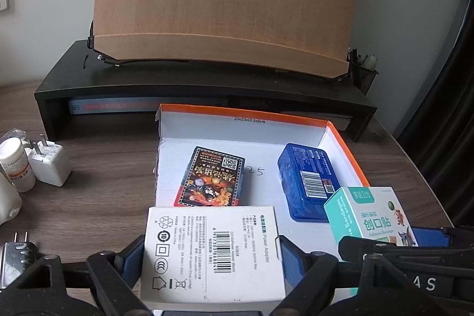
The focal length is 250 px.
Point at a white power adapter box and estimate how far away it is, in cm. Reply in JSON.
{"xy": [212, 252], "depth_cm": 12.7}
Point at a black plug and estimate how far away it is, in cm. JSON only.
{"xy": [14, 259], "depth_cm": 16.0}
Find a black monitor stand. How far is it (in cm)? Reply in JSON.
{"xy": [200, 85], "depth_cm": 27.6}
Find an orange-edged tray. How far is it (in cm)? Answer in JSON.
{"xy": [264, 177], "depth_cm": 29.2}
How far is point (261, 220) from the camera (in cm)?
13.8
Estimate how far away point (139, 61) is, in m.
0.289
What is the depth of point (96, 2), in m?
0.238
